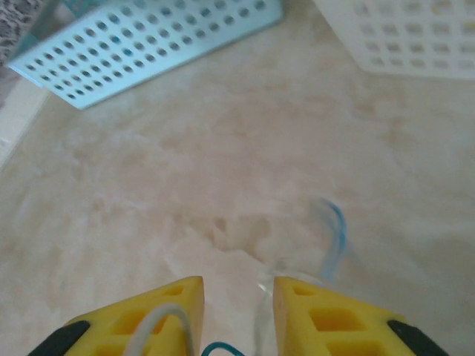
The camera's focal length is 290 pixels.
Which way in the onboard image, up or down, gets the tool pointing at the white basket located at column 411, row 37? -> up
Please estimate how far the white basket located at column 411, row 37 lies ahead of the gripper tips along its pointing axis. -> 3.2 inches
Sideways adjustment for the white basket located at column 411, row 37? -> right: 3.2 inches
